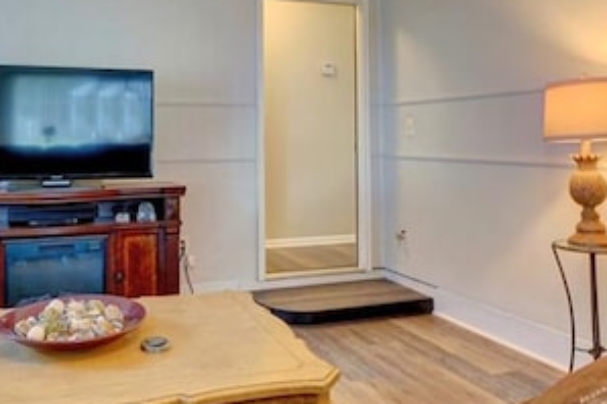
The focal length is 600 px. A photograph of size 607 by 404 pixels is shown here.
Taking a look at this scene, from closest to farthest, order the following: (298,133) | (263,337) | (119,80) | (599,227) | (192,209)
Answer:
(263,337) → (599,227) → (119,80) → (192,209) → (298,133)

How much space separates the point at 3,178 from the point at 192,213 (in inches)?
50.1

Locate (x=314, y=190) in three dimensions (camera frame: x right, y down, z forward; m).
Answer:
(0.08, -0.13, 5.87)

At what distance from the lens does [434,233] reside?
4.17 m

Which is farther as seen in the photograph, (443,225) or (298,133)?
(298,133)

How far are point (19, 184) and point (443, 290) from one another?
2728 millimetres

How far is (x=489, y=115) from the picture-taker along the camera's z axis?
3627 millimetres

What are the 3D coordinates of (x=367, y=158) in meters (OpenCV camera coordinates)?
(0.46, -0.35, 4.62)

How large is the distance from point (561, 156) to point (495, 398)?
3.99 ft

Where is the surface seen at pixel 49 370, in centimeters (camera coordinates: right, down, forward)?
(-73, 48, 172)

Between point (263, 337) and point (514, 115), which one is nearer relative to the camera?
point (263, 337)

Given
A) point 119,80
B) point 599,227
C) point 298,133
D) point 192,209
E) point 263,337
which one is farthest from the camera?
point 298,133

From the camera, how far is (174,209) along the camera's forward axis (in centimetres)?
352

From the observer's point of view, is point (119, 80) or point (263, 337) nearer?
point (263, 337)

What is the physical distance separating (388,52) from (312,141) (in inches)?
59.9

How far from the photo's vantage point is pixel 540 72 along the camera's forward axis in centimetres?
328

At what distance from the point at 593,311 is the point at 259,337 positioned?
1.65 metres

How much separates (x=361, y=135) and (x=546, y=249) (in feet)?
5.44

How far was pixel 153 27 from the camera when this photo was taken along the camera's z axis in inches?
150

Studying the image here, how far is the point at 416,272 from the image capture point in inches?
172

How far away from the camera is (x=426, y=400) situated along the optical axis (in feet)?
9.46

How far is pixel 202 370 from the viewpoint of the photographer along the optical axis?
1.78 meters

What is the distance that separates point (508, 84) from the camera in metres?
3.48
